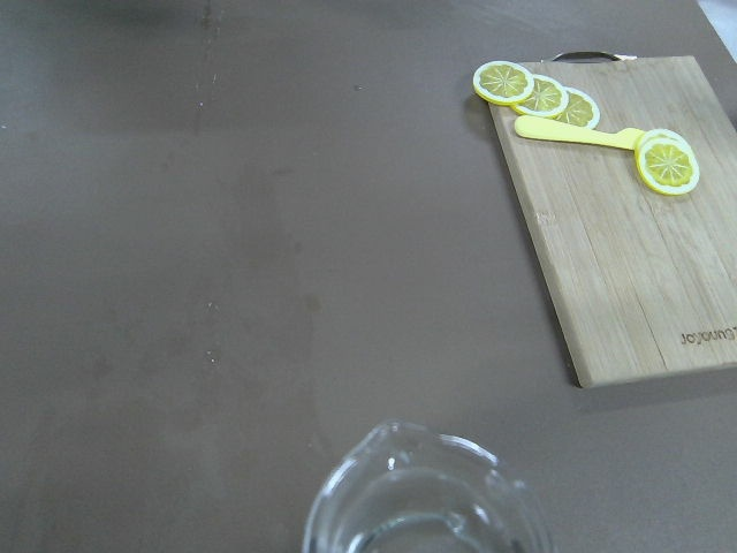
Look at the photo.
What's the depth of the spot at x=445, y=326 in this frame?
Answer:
0.421 metres
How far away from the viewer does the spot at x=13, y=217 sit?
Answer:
0.427 metres
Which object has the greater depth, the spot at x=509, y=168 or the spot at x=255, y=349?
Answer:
the spot at x=509, y=168
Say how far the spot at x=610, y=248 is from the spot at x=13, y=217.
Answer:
0.491 metres
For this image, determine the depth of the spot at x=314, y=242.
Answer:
0.444 metres
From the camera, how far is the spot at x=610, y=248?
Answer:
0.449 metres
